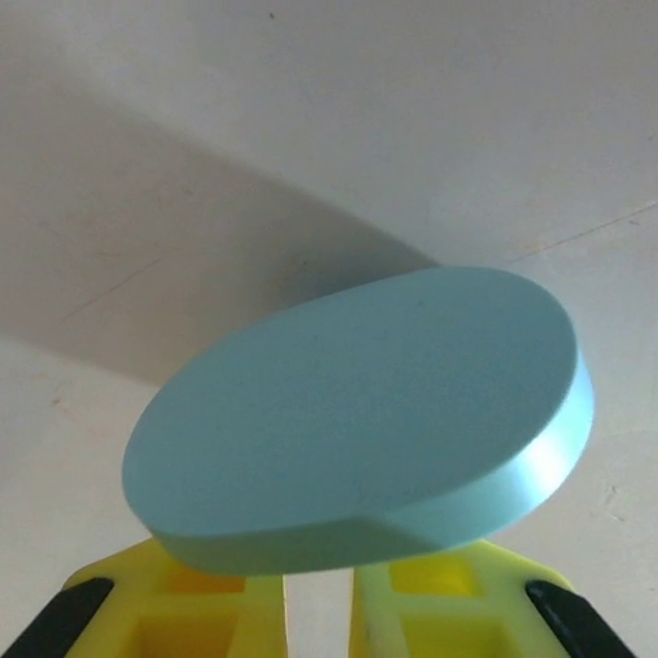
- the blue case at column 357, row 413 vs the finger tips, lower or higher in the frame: higher
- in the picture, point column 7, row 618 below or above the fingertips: below
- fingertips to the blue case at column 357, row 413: 43 millimeters
